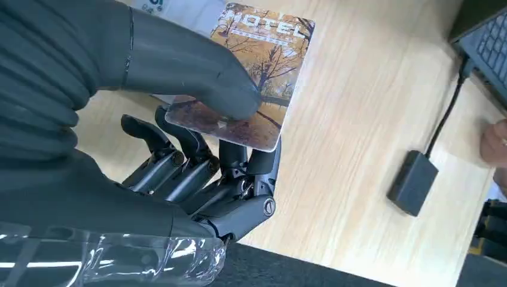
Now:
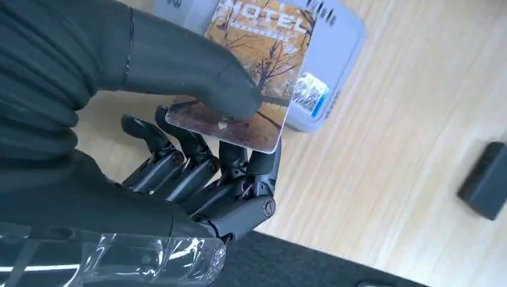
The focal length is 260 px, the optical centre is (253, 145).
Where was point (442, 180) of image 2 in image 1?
[373, 184]
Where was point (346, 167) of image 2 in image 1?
[290, 173]
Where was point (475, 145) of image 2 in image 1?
[398, 153]
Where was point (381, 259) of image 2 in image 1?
[326, 258]
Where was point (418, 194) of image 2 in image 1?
[355, 197]
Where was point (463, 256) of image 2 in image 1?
[396, 250]
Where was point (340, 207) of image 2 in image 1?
[287, 211]
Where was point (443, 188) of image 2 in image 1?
[375, 190]
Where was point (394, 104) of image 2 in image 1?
[328, 118]
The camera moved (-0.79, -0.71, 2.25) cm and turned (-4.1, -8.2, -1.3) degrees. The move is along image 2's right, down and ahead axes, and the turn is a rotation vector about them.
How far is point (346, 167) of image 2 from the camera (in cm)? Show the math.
In image 1: (290, 173)
Lens distortion: small
With the camera's turn undone = (290, 173) rotated by (4.1, 8.2, 1.3) degrees = (328, 156)
Shift in x = 328 - 346 = -18 px
Pixels from centre = 328 - 253 = 75 px
Depth = (focal length · move right - pixels from centre · move ahead) / shift = (260 · (-0.79) - 75 · 2.25) / (-18) = (-205.4 - 168.75) / (-18) = -374.15 / (-18) = 20.8 cm
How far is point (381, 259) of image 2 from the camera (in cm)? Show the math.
In image 1: (326, 258)
Lens distortion: small
With the camera's turn undone = (326, 258) rotated by (4.1, 8.2, 1.3) degrees = (363, 244)
Shift in x = 363 - 381 = -18 px
Pixels from centre = 363 - 253 = 110 px
Depth = (focal length · move right - pixels from centre · move ahead) / shift = (260 · (-0.79) - 110 · 2.25) / (-18) = (-205.4 - 247.5) / (-18) = -452.9 / (-18) = 25.2 cm
